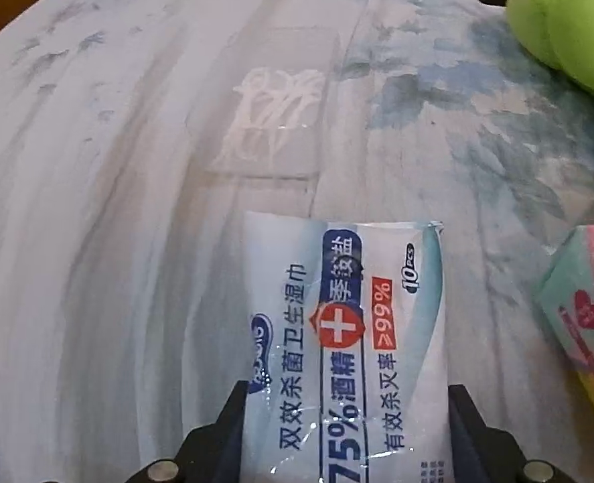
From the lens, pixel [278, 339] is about 11cm away.
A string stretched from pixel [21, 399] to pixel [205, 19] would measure 26cm.
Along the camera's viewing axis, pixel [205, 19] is 27cm out.
